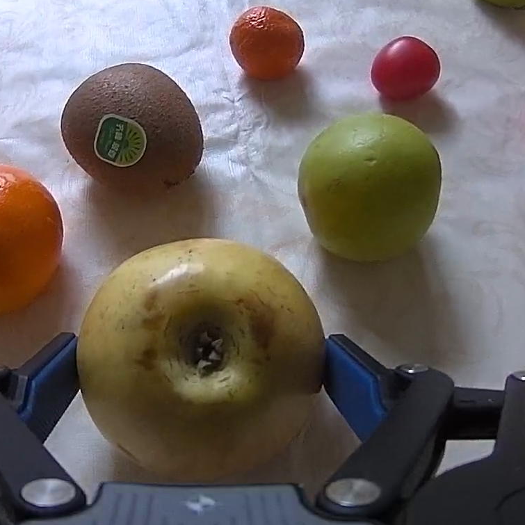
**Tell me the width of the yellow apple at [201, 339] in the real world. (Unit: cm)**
I'd estimate 5.9 centimeters.

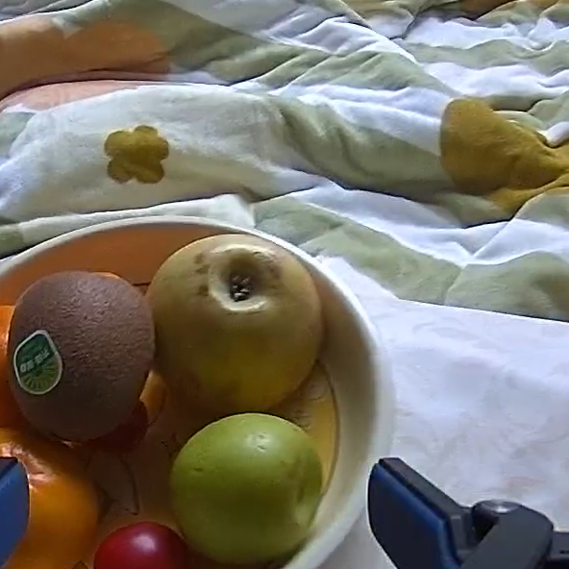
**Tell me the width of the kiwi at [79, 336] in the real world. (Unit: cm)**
I'd estimate 5.0 centimeters.

